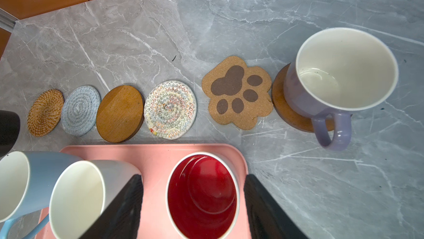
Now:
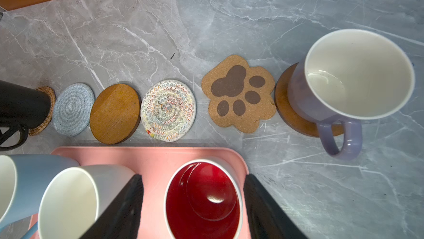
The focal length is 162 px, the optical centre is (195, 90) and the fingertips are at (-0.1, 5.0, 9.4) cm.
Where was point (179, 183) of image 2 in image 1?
[180, 176]
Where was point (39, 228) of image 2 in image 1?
[50, 219]
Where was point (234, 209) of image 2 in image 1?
[232, 203]
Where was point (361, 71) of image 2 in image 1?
[352, 67]
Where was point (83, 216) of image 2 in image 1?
[91, 207]
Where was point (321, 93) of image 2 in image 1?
[316, 89]
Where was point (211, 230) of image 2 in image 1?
[210, 222]
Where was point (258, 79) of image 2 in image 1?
[255, 78]
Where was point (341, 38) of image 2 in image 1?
[330, 36]
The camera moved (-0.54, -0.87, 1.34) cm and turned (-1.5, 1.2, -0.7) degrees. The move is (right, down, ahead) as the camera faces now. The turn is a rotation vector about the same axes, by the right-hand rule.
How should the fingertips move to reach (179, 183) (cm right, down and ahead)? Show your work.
Match in image 1: (180, 176)
Lens distortion: small
Corrected for the turn = (180, 176) rotated by (1.5, -1.2, 0.7) degrees = (176, 171)
Shift in y = 171 - 183 = -12 px
Pixels from centre = 171 - 90 = 81 px
Depth = (focal length · move down - pixels from centre · move ahead) / shift = (162 · (-0.87) - 81 · 1.34) / (-12) = (-140.94 - 108.54) / (-12) = -249.48 / (-12) = 20.8 cm
Right of the camera ≈ -2.0 cm
Down from the camera ≈ 11.2 cm
Offset = (right, down, depth) - fingertips = (-2.0, 11.2, 20.8) - (-0.1, 5.0, 9.4) = (-1.9, 6.2, 11.4) cm
If I closed now, would that point be between the fingertips? no
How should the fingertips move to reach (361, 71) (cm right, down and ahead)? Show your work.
Match in image 1: (352, 67)
Lens distortion: small
Corrected for the turn = (352, 67) rotated by (1.5, -1.2, 0.7) degrees = (346, 65)
Shift in x = 346 - 361 = -15 px
Pixels from centre = 346 - 195 = 151 px
Depth = (focal length · move right - pixels from centre · move ahead) / shift = (162 · (-0.54) - 151 · 1.34) / (-15) = (-87.48 - 202.34) / (-15) = -289.82 / (-15) = 19.3 cm
Right of the camera ≈ 19.9 cm
Down from the camera ≈ -2.1 cm
Offset = (right, down, depth) - fingertips = (19.9, -2.1, 19.3) - (-0.1, 5.0, 9.4) = (20.0, -7.1, 9.9) cm
If I closed now, would that point be between the fingertips? no
